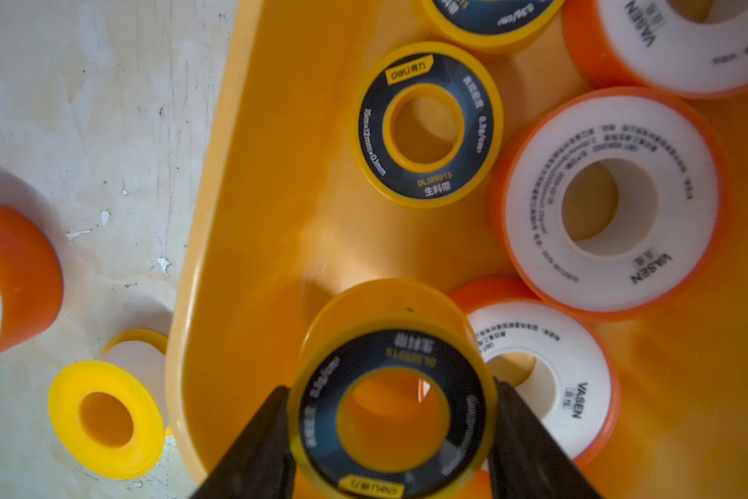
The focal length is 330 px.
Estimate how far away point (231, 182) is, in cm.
8.8
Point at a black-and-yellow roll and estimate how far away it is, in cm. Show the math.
Position in the image: (432, 72)
Edge pixels: (357, 115), (502, 135)
Size in pixels = √((502 - 357)² + (135 - 115)²) = 146 px
Actual size ≈ 5.3 cm
Distance = focal length × actual size / size in pixels = 330 × 5.3 / 146 = 12.0 cm
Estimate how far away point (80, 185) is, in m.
0.164
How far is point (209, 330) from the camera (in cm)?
10.0
